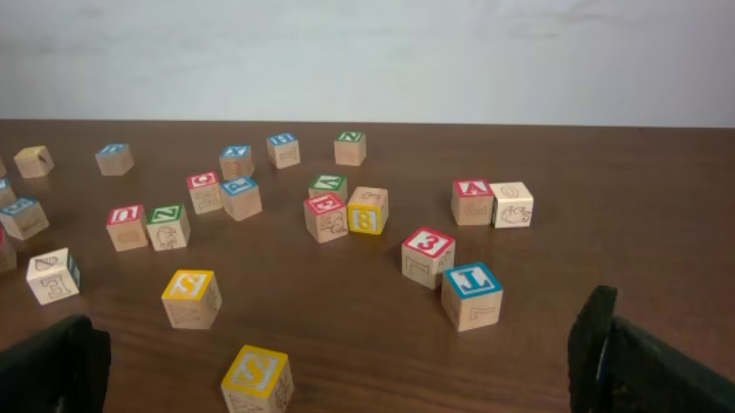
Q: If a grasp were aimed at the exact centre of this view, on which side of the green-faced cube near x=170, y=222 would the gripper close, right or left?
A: right
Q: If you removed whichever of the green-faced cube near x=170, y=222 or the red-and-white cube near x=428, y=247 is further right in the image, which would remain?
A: the green-faced cube
